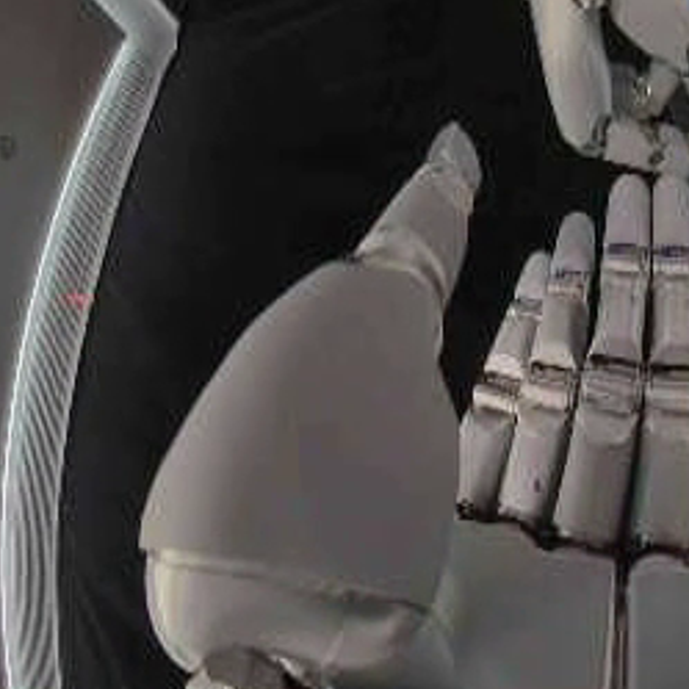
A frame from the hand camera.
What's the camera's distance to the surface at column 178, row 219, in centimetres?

Approx. 106.5 cm.

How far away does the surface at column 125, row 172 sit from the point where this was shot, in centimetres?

Approx. 124.3 cm.

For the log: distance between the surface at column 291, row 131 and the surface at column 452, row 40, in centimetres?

Approx. 46.7 cm.

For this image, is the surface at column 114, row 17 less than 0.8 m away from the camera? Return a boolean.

False

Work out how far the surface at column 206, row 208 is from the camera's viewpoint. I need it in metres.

Approx. 1.021 m.

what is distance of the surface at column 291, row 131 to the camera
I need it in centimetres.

Approx. 95.1 cm.

